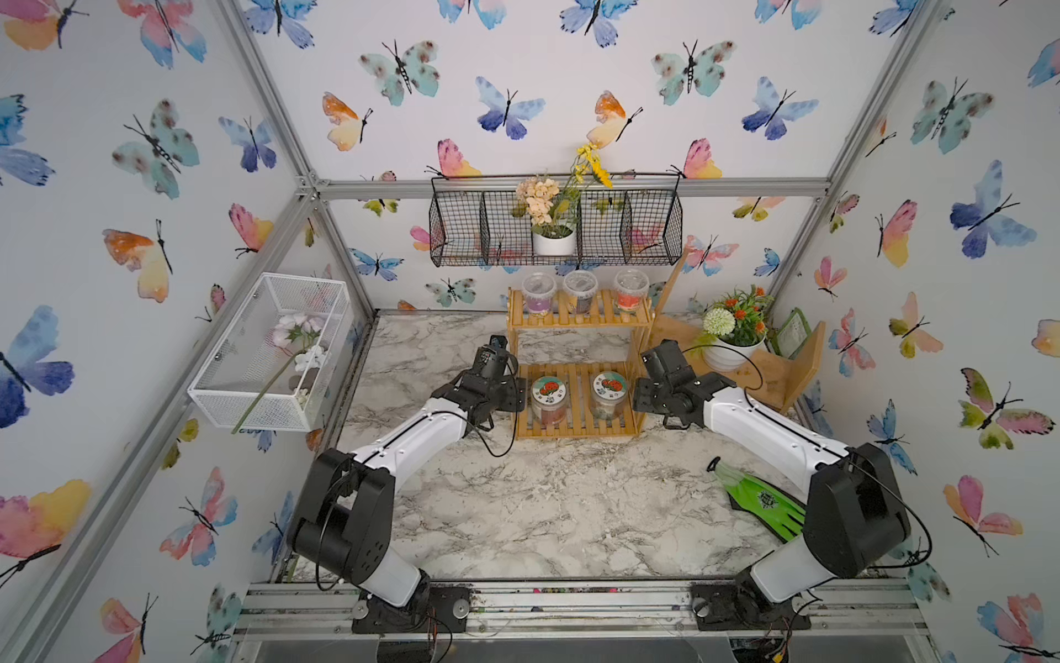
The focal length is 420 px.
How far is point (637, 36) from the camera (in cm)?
75.7
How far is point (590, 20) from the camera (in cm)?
74.2
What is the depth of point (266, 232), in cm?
83.5
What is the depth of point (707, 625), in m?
0.731
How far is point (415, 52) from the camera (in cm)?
77.1
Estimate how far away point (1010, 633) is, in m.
0.596
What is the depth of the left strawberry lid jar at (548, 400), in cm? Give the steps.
Edges: (548, 376), (548, 424)
Actual size ≈ 11.0 cm
Apparent size = 424 - 376 = 48 px
Distance = focal length * actual size / apparent size = 420 * 11.0 / 48 = 96.2 cm
